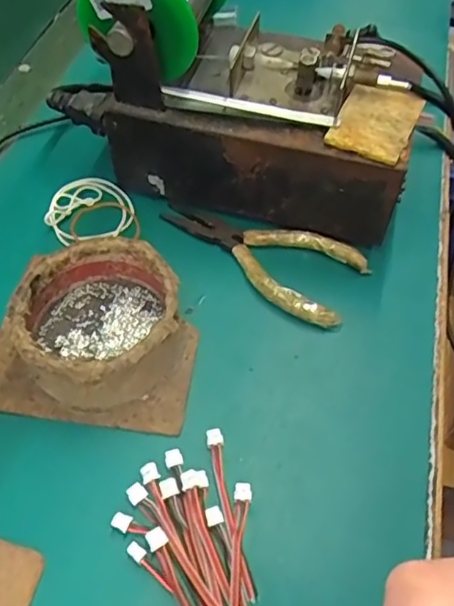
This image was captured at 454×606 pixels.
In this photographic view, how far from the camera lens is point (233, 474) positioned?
0.284 meters

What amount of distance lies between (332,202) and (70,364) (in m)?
0.175

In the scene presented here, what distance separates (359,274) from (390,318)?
32 mm

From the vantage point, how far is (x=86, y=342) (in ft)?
1.044

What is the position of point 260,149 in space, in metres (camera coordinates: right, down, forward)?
(0.019, -0.087, 0.323)

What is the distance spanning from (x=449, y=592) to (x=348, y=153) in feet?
0.769

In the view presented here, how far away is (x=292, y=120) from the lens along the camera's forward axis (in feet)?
1.052

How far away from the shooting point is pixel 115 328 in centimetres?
32.3

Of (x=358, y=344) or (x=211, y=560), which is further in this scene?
(x=358, y=344)

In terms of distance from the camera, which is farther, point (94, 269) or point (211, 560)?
point (94, 269)

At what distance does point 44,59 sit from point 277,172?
0.822ft

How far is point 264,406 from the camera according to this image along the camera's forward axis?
0.307 metres

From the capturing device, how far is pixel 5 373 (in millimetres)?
310

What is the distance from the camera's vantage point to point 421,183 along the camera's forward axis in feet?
1.318

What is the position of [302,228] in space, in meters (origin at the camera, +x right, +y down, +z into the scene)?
(0.048, -0.047, 0.367)

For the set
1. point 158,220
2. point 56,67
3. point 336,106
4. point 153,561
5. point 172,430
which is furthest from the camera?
point 56,67

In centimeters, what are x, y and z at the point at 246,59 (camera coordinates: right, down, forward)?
(1.2, -14.4, 33.4)

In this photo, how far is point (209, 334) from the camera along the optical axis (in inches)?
12.90

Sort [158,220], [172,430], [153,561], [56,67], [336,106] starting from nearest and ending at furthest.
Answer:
[153,561]
[172,430]
[336,106]
[158,220]
[56,67]

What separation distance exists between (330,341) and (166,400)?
0.098 m

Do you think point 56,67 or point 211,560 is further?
point 56,67

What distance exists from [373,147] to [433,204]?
10.3cm

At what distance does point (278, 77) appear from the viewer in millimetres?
349
